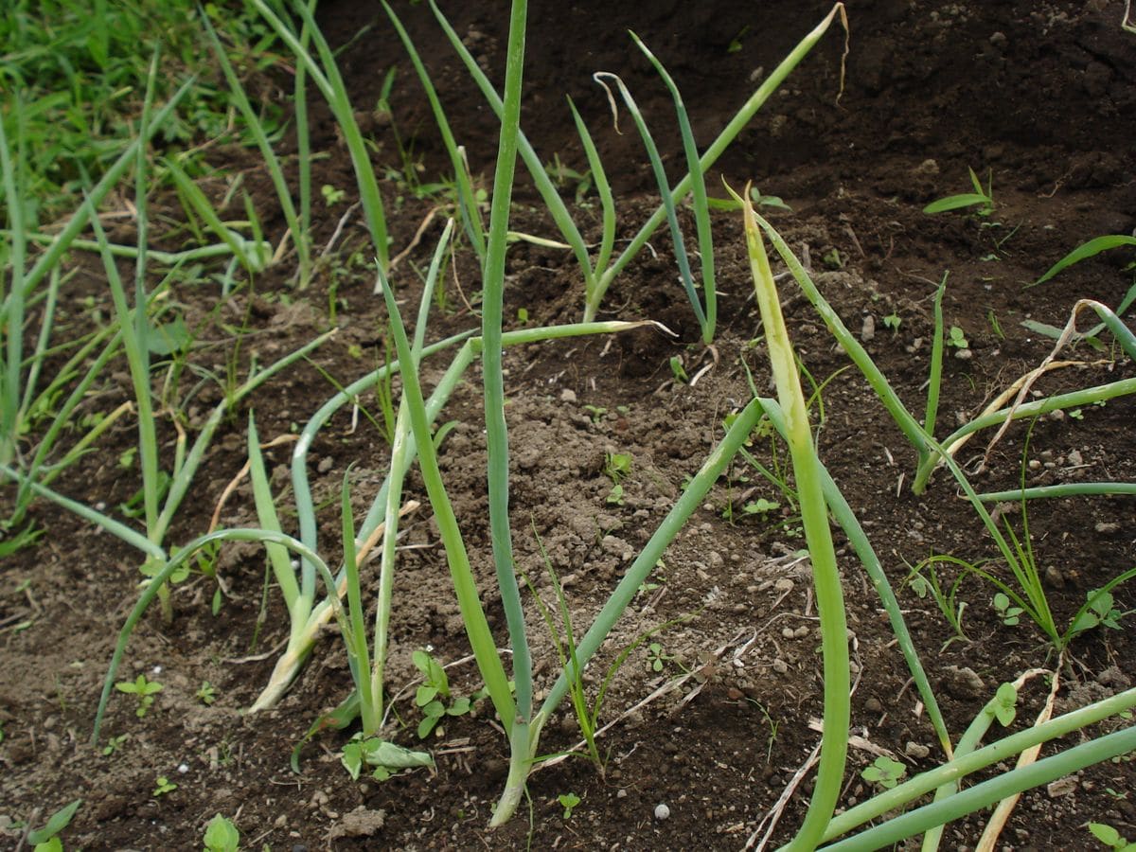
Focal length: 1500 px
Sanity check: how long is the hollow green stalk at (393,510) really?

Around 12.1 inches.

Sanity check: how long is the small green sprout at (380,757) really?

Around 2.0 inches.

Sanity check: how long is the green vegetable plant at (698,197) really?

Around 8.4 inches.

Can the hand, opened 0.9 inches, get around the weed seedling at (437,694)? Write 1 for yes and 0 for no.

0

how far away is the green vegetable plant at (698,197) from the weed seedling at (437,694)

Around 14.3 inches.

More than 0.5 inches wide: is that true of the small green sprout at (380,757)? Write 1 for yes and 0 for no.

1

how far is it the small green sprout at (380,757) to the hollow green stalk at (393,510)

Around 5.7 inches.

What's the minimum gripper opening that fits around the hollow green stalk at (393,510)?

Around 0.3 inches.

